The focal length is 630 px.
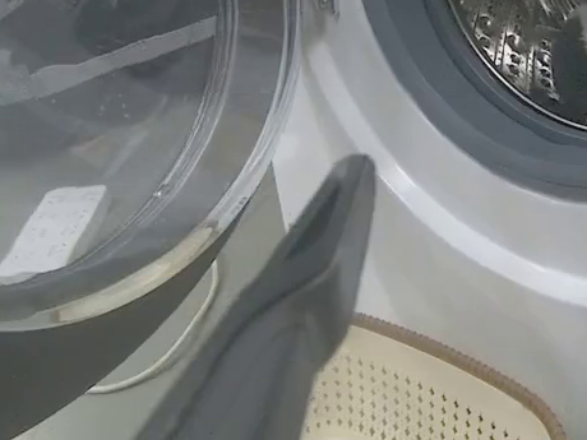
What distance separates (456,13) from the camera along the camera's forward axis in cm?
52.5

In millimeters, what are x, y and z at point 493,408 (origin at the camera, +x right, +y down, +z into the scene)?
(165, 161, 524)

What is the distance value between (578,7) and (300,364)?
0.607 meters

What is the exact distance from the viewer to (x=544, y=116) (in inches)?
19.48

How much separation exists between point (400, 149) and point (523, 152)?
4.98 inches

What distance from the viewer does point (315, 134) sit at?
61.0cm

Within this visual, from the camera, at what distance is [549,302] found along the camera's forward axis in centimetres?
46.0

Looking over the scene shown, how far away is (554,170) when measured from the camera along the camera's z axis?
1.391 ft

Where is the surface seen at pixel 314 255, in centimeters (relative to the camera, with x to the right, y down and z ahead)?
(0.3, 0.5, 9.1)

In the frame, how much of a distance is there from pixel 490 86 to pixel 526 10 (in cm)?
15.2

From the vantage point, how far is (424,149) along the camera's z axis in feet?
1.713

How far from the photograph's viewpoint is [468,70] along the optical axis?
1.693 feet

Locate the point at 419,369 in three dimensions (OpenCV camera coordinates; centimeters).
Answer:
(11.1, 13.4, 57.2)

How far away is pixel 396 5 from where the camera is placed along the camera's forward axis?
0.482 metres

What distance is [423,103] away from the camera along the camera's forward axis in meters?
0.499

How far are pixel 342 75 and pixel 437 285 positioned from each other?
0.207 metres

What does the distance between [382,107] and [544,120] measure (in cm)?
14.1
